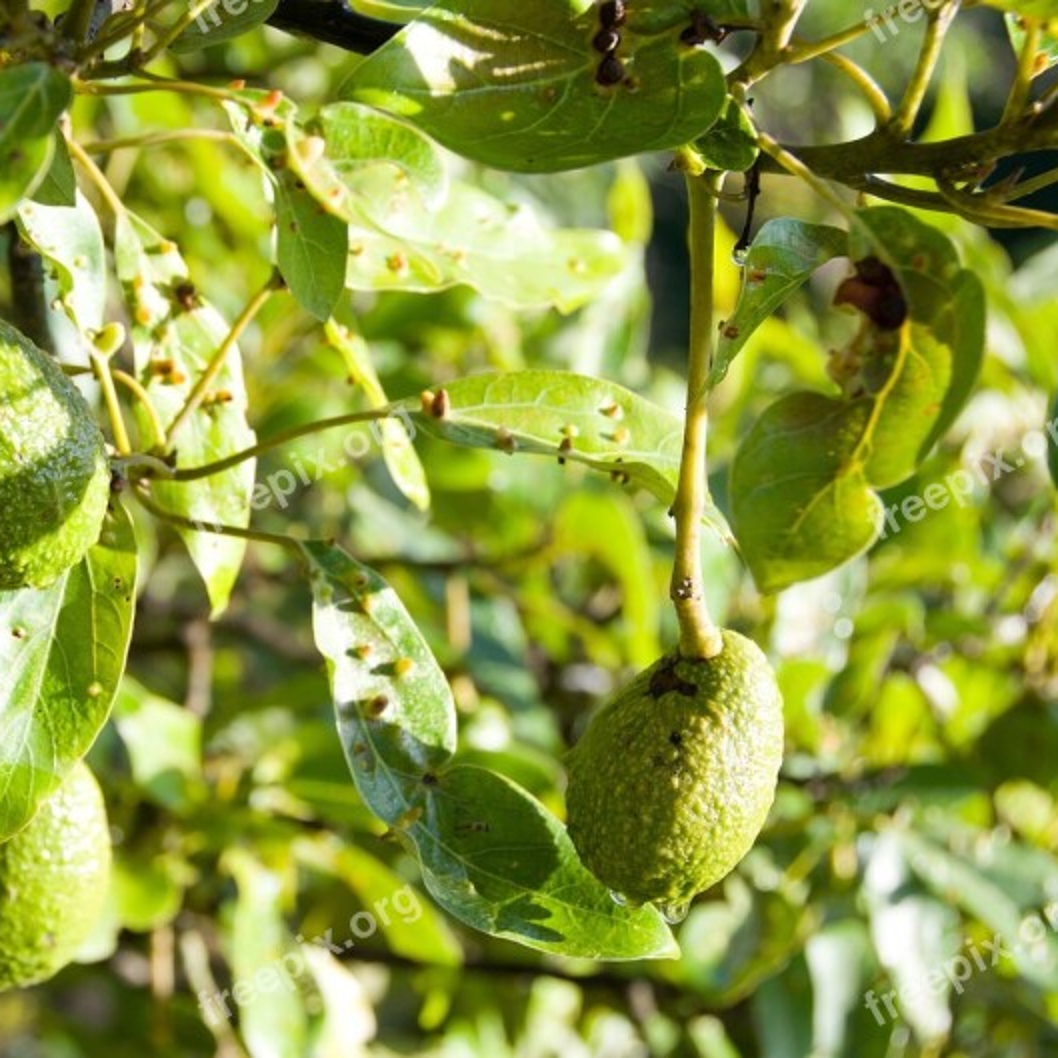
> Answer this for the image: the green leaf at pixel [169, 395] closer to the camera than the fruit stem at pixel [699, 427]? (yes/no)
No.
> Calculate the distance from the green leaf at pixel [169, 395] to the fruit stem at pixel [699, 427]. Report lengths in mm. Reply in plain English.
I get 184 millimetres.
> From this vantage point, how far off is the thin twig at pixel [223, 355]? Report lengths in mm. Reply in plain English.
725 millimetres, roughly.
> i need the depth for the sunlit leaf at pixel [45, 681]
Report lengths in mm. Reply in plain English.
It's about 667 millimetres away.
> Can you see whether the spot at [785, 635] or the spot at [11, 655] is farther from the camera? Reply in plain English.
The spot at [785, 635] is farther.
